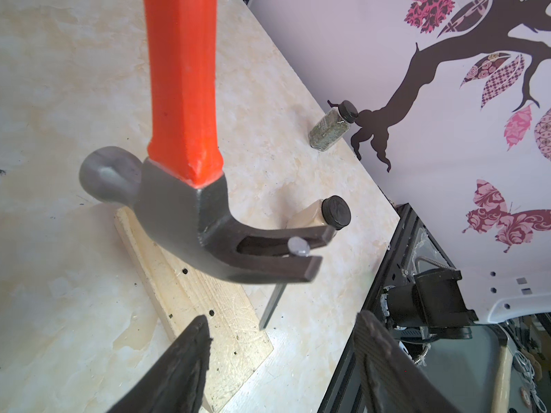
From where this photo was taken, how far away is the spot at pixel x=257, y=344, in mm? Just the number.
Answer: 253
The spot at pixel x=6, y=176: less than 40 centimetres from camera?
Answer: yes
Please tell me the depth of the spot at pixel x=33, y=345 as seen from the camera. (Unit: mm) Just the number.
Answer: 198
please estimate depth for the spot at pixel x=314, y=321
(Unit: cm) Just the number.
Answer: 34.7
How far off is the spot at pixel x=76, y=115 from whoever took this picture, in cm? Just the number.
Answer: 27.9
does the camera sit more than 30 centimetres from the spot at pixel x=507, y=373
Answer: yes
